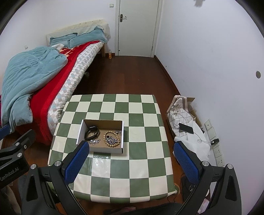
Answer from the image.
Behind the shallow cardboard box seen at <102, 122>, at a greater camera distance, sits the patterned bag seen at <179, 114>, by 455 millimetres.
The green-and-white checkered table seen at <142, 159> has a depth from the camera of 393 millimetres.
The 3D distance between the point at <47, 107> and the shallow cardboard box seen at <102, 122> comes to 393 millimetres.
